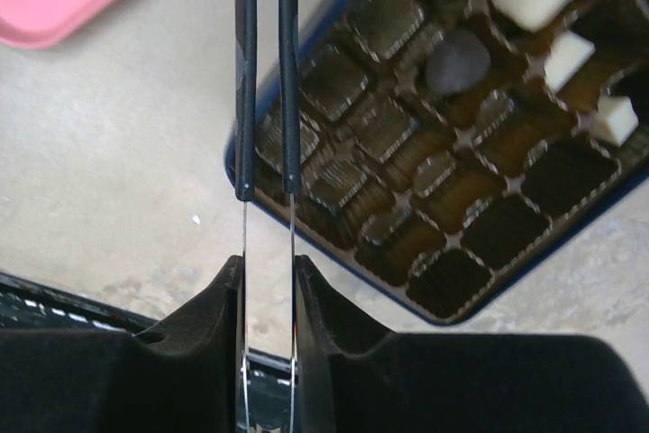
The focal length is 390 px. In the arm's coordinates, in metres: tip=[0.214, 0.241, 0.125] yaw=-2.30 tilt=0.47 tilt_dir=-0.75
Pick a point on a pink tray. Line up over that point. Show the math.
Pink tray: pixel (26, 23)
Going straight down, the gripper lands at: (269, 202)
Gap right in the image ≈ -0.131 m
Gap up in the image ≈ 0.087 m
Image right, in the arm's axes = (cos(yaw), sin(yaw)) = (cos(-2.30), sin(-2.30)) = (-0.666, -0.746)
Image up, in the arm's axes = (-sin(yaw), cos(yaw)) = (0.746, -0.666)
Move = gap right × image right + gap up × image up = -0.131 × (-0.666, -0.746) + 0.087 × (0.746, -0.666) = (0.152, 0.040) m
New position = tip + move = (0.214, 0.241) + (0.152, 0.040) = (0.366, 0.281) m
Distance to move = √(0.152² + 0.040²) = 0.157 m
Lined up before moving (within 0.02 m)? 0.157 ≥ 0.02, so no
